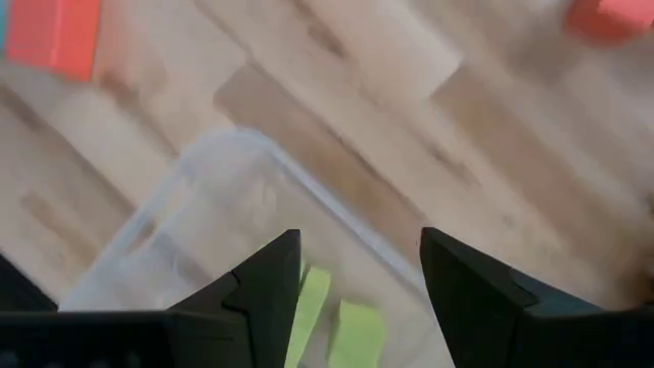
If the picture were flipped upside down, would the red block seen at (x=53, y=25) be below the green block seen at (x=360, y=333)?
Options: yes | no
yes
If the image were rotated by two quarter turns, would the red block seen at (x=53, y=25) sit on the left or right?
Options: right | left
right
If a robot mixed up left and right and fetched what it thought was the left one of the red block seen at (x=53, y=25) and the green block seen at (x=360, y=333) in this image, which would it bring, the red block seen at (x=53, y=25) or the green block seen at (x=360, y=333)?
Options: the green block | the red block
the green block
